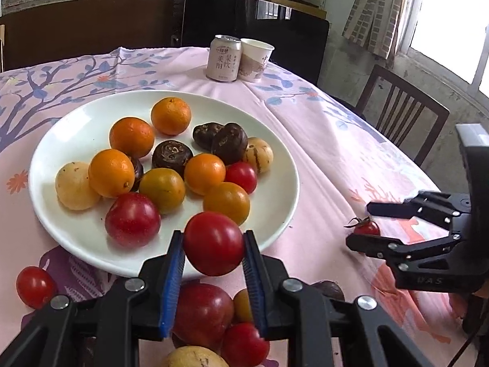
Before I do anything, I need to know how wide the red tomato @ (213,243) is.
approximately 1.1 inches
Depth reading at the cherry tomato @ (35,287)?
approximately 4.7 inches
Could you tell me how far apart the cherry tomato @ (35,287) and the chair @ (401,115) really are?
approximately 42.5 inches
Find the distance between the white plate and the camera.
approximately 8.5 inches
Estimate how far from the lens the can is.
approximately 17.5 inches
